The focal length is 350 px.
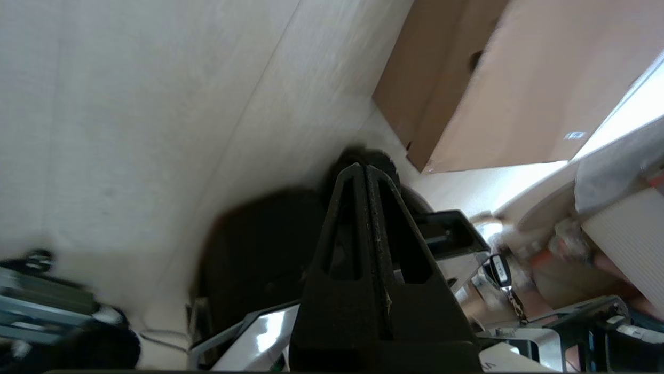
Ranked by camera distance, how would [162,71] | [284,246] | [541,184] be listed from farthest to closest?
1. [541,184]
2. [284,246]
3. [162,71]

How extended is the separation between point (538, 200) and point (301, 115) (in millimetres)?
920

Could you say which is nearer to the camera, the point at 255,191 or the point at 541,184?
the point at 255,191

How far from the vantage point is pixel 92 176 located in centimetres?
45.3

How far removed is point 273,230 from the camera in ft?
1.773

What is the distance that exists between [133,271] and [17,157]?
0.309 metres

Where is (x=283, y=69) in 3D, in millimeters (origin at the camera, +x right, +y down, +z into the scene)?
(-58, -141, 421)

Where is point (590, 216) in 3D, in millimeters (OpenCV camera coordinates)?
(926, 107, 1241)

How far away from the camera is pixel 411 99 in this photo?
426 mm

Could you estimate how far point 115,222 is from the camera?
53.2cm

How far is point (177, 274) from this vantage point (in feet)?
2.275

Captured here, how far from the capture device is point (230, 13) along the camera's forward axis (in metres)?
0.349

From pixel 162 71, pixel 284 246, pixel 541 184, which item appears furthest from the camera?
pixel 541 184

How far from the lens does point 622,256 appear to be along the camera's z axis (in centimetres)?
111.7

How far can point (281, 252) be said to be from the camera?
0.508 metres

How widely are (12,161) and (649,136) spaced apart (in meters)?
1.397

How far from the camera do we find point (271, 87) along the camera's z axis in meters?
0.435

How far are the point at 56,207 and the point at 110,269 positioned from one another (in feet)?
0.610

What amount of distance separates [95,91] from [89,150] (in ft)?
0.296

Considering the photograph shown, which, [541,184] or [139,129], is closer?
[139,129]

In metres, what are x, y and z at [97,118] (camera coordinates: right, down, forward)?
(-0.265, -0.077, 0.392)

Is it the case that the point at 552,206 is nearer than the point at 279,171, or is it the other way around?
the point at 279,171

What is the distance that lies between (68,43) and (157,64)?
7.4cm
